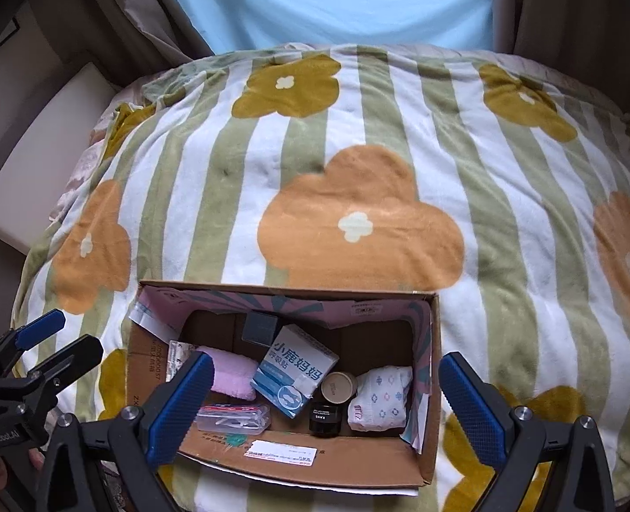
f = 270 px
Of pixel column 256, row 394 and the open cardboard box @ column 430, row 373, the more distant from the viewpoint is pixel column 256, row 394.
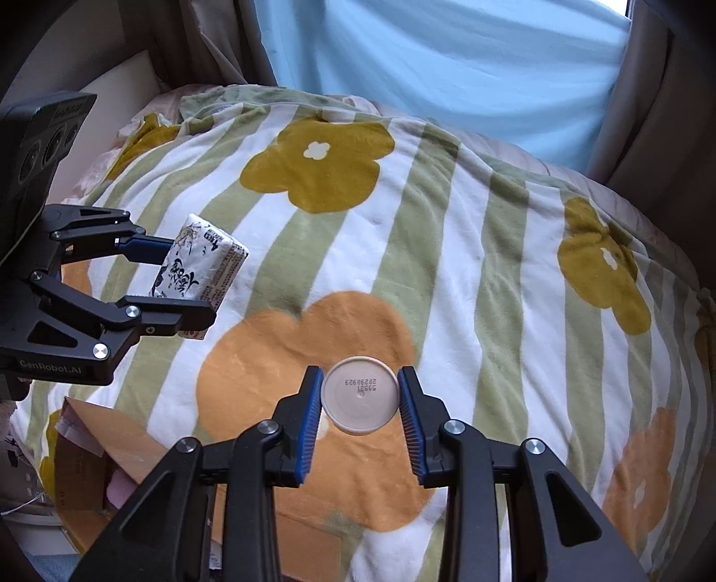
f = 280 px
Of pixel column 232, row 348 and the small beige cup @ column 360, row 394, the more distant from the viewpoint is pixel column 232, row 348.
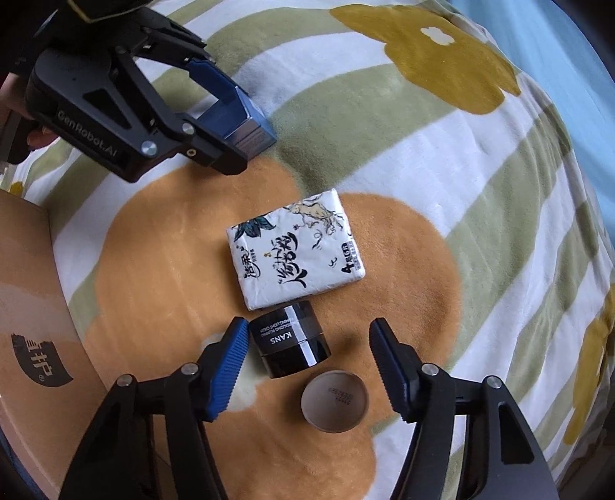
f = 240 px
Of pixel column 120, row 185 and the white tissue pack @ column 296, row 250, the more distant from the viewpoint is pixel column 120, row 185.
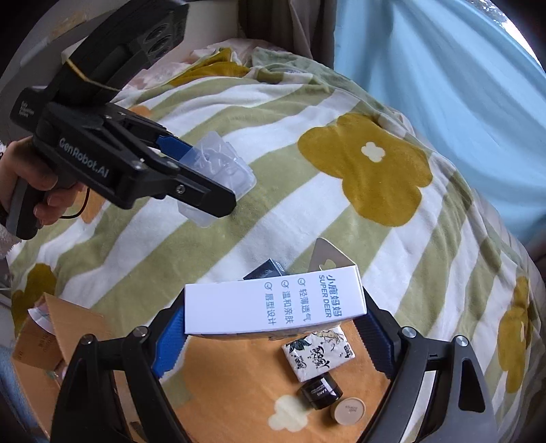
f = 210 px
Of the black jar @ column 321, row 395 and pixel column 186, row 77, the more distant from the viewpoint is pixel column 186, row 77.
